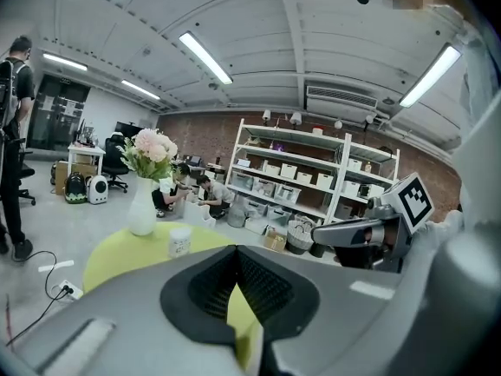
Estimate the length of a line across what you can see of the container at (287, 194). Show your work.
Physical span ~ 38.2 cm
Edges: (275, 190), (297, 196)
Apparent span = sqrt((297 - 275)**2 + (196 - 190)**2) = 23 px
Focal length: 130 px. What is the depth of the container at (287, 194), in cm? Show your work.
Depth = focal length * physical span / apparent span = 130 * 38.2 / 23 = 215.9 cm
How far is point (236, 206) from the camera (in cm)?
226.4
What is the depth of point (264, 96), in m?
2.826
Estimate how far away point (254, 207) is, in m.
2.357
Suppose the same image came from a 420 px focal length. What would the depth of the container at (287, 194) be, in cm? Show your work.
Depth = focal length * physical span / apparent span = 420 * 38.2 / 23 = 697.6 cm
